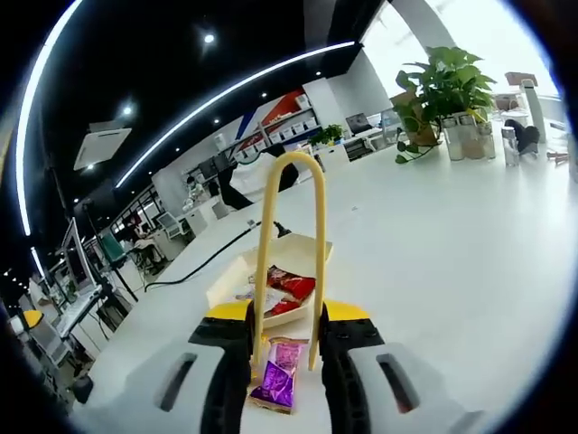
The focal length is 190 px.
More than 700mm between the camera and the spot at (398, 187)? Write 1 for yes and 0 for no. 0
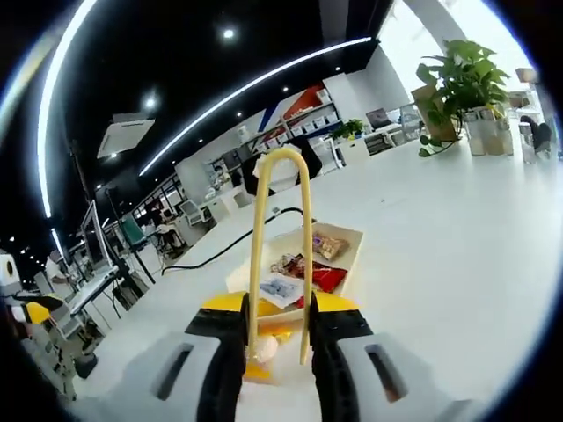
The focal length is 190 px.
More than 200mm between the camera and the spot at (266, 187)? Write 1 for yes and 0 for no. 0
